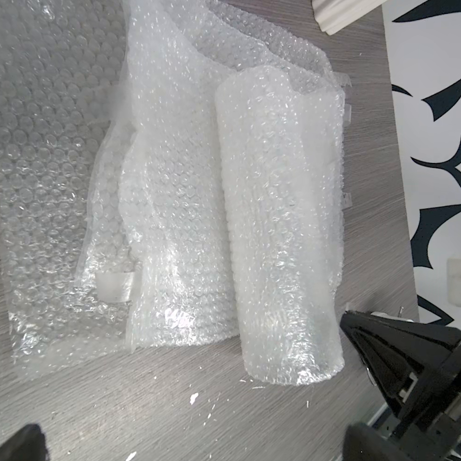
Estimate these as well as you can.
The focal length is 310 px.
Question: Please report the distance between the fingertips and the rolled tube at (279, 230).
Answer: About 20.7 cm.

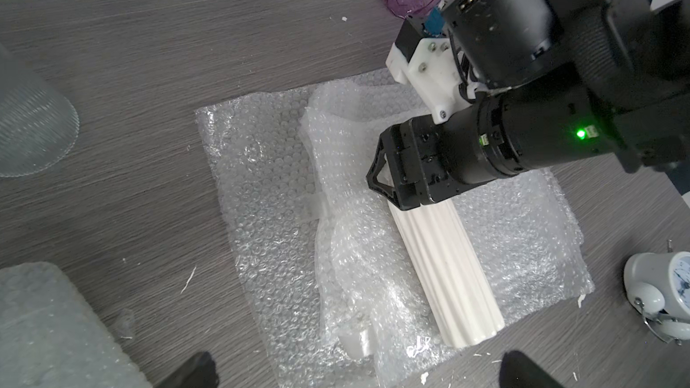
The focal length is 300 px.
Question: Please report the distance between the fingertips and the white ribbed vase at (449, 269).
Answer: About 19.7 cm.

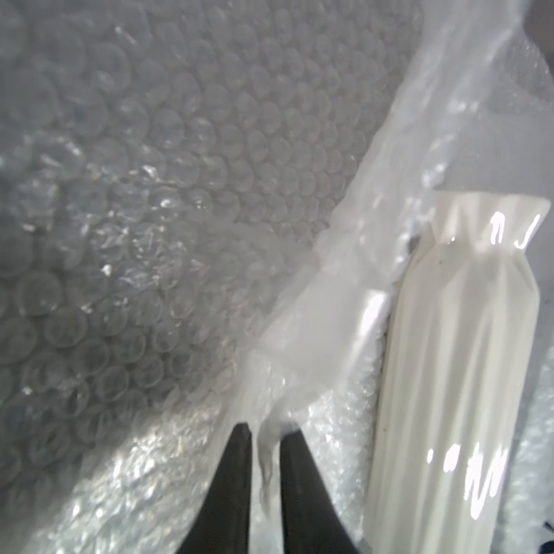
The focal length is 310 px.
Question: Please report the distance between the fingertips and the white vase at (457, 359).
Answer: About 8.7 cm.

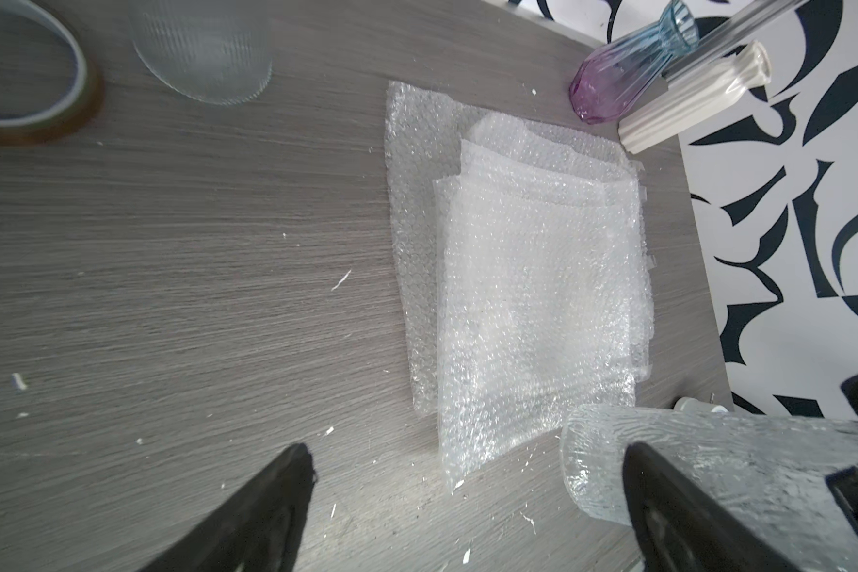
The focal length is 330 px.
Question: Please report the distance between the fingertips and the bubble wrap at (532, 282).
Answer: About 30.9 cm.

